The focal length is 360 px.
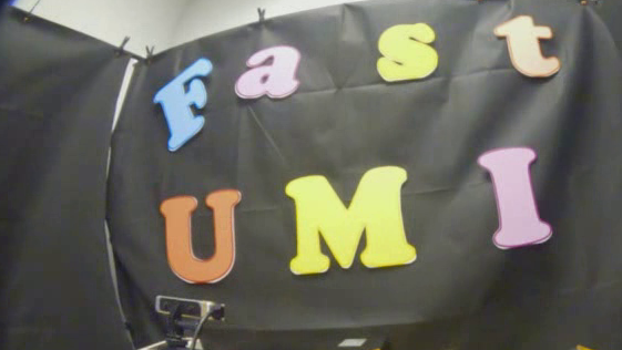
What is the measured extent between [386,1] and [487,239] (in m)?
0.993

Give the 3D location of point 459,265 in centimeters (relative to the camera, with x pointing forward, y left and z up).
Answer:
(80.9, -36.2, -25.8)

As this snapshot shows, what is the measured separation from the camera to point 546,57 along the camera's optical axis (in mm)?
884

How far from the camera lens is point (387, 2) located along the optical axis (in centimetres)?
114.7

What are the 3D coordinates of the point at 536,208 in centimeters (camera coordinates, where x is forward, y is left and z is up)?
(77.3, -56.5, -9.2)

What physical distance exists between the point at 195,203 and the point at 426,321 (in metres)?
0.791

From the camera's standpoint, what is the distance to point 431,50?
1.021 metres

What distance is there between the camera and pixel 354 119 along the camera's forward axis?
40.47 inches

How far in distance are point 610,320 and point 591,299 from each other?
0.093 metres

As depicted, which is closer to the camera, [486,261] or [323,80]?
[486,261]

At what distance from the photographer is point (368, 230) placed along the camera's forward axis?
92.3 centimetres

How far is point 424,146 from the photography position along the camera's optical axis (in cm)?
93.5

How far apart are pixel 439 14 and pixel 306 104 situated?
558 mm

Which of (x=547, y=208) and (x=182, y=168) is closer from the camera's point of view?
(x=547, y=208)

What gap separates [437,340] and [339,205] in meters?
0.479

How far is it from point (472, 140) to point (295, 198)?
52.5cm

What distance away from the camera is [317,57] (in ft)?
3.750

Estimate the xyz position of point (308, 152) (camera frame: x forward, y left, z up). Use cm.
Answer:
(104.6, 0.9, 7.3)

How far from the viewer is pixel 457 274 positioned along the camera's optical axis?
0.805m

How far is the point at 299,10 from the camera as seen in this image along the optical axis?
1288 millimetres
